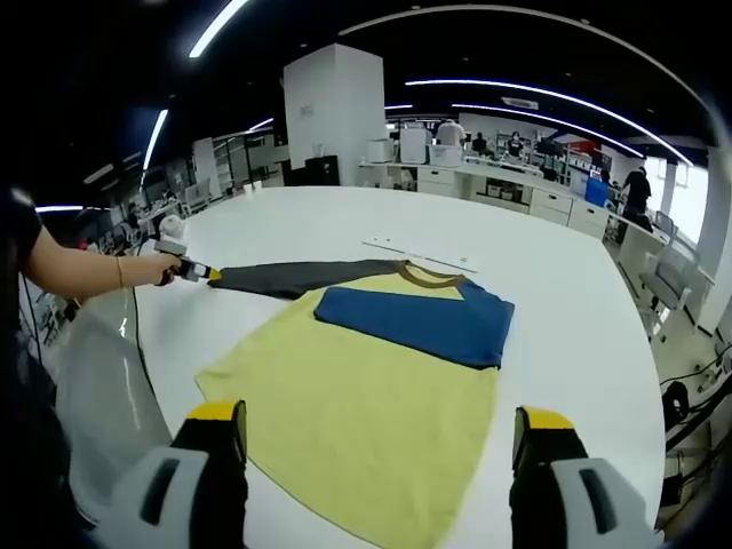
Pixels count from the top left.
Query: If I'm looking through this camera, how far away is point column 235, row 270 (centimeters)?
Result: 53.3 cm
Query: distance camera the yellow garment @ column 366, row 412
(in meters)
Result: 0.244 m
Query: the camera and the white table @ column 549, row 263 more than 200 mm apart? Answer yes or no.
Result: yes
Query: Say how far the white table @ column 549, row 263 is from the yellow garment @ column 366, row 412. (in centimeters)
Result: 56.3 cm
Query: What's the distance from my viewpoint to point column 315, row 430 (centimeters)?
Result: 22.6 cm
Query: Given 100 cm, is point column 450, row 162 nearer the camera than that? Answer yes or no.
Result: no
